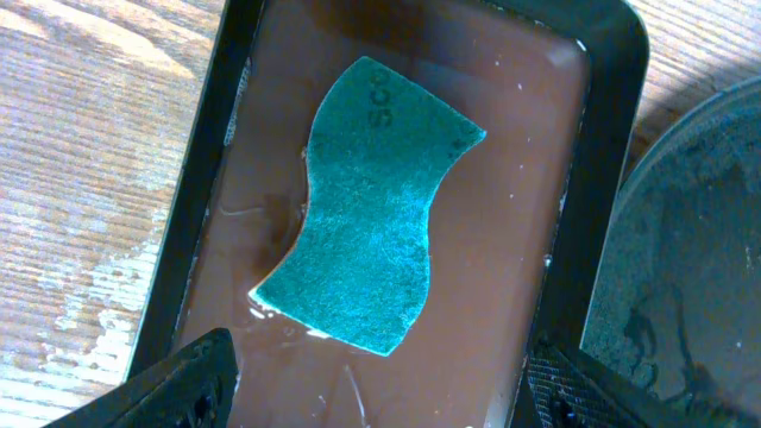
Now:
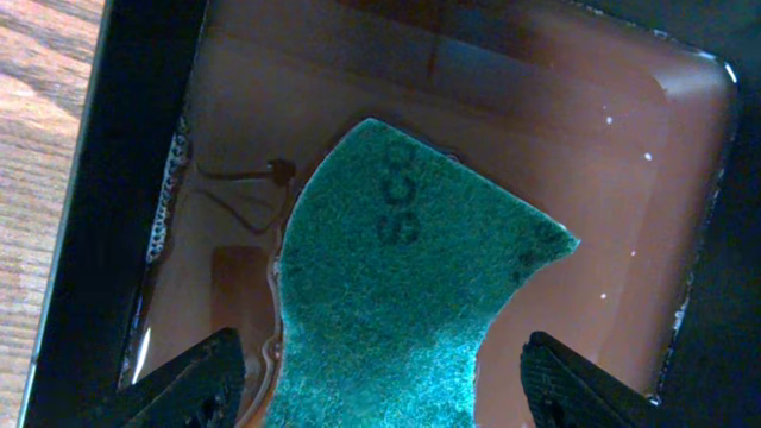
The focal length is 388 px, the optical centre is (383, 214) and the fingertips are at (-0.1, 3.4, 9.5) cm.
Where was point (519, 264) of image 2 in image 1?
[452, 147]
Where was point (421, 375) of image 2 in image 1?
[394, 214]
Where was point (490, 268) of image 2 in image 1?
[434, 147]
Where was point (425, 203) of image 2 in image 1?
[395, 105]
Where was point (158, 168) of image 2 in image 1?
[234, 91]
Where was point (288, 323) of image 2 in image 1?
[312, 182]
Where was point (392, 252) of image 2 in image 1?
[376, 131]
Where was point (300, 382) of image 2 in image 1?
[320, 215]
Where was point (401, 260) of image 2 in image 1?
[381, 136]
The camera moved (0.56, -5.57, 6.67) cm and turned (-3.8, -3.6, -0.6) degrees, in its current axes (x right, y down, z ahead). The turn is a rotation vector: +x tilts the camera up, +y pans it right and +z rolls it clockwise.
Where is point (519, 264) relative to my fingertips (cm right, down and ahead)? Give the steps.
Same point in image 1: (452, 147)
Lens distortion: small
With the camera's turn undone = (452, 147) rotated by (3.8, 3.6, 0.6) degrees = (479, 120)
Shift in y = 120 - 264 = -144 px
Pixels from centre = 120 - 214 = -94 px
Depth = (focal length * move down - pixels from centre * move ahead) / shift = (388 * (-5.57) - (-94) * 6.67) / (-144) = (-2161.16 - (-626.98)) / (-144) = -1534.18 / (-144) = 10.7 cm
Right of the camera = (x - centre x) * depth / focal length = (519 - 383) * 10.7 / 388 = 3.8 cm
Down from the camera = (y - centre y) * depth / focal length = (264 - 214) * 10.7 / 388 = 1.4 cm
Offset = (right, down, depth) - fingertips = (3.8, 1.4, 10.7) - (-0.1, 3.4, 9.5) = (3.9, -2.0, 1.2) cm
Between the fingers? no
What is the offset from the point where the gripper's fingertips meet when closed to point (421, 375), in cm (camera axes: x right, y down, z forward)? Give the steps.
Same point in image 1: (394, 214)
Lens distortion: small
With the camera's turn undone = (394, 214) rotated by (3.8, 3.6, 0.6) degrees = (419, 188)
Shift in y = 188 - 375 = -187 px
Pixels from centre = 188 - 214 = -26 px
Depth = (focal length * move down - pixels from centre * move ahead) / shift = (388 * (-5.57) - (-26) * 6.67) / (-187) = (-2161.16 - (-173.42)) / (-187) = -1987.74 / (-187) = 10.6 cm
Right of the camera = (x - centre x) * depth / focal length = (421 - 383) * 10.6 / 388 = 1.0 cm
Down from the camera = (y - centre y) * depth / focal length = (375 - 214) * 10.6 / 388 = 4.4 cm
Offset = (right, down, depth) - fingertips = (1.0, 4.4, 10.6) - (-0.1, 3.4, 9.5) = (1.1, 1.0, 1.1) cm
Between the fingers? maybe
